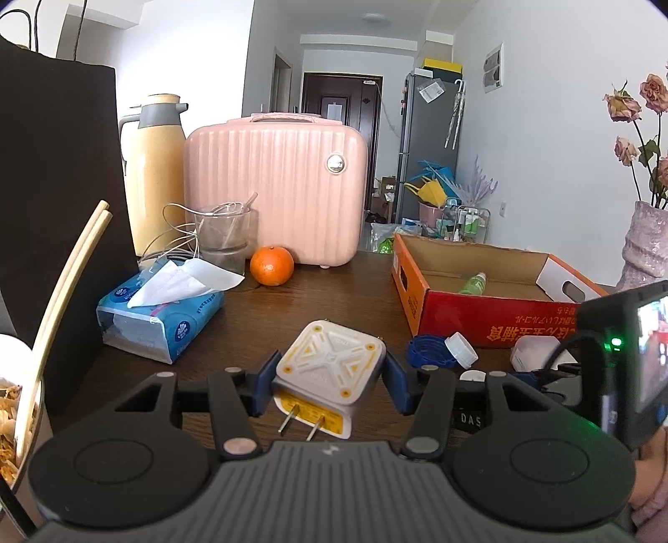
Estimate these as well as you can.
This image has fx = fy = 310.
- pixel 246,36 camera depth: 2.04 m.
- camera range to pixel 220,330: 0.34 m.
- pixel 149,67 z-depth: 2.16 m.
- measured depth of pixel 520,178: 1.51 m.
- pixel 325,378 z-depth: 0.12 m.
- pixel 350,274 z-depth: 0.52 m.
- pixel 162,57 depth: 2.12 m.
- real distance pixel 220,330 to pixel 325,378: 0.26 m.
